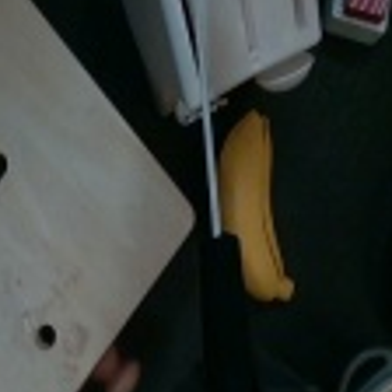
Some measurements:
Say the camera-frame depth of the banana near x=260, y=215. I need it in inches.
About 13.2 in.
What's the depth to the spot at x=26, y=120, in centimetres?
About 24.5 cm.
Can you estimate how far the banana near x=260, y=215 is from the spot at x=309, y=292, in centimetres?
About 6.0 cm.
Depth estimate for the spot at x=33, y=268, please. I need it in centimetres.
About 24.1 cm.
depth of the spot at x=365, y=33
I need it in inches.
About 14.3 in.
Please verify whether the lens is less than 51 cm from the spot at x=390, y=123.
Yes.
